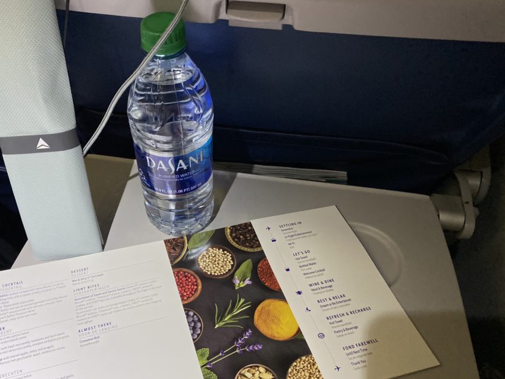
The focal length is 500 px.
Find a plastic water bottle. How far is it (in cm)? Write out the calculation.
Pixel: (172, 133)
Edge pixels: (161, 12), (182, 234)
Size in the image = sqrt((182 - 161)^2 + (234 - 12)^2) = 223 px
Physical size ≈ 16.9 cm
Distance = focal length * physical size / size in the image = 500 * 16.9 / 223 = 37.9 cm
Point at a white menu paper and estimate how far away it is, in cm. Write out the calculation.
Pixel: (341, 300)
Edge pixels: (283, 215), (393, 376)
Size in the image = sqrt((393 - 283)^2 + (376 - 215)^2) = 195 px
Physical size ≈ 13.8 cm
Distance = focal length * physical size / size in the image = 500 * 13.8 / 195 = 35.4 cm
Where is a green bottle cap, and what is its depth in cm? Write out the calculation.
Pixel: (158, 29)
Edge pixels: (141, 22), (185, 46)
Size in the image = sqrt((185 - 141)^2 + (46 - 22)^2) = 50 px
Physical size ≈ 2.9 cm
Distance = focal length * physical size / size in the image = 500 * 2.9 / 50 = 29.0 cm
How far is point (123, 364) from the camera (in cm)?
32.7
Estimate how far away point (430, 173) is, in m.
0.417
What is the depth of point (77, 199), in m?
0.345
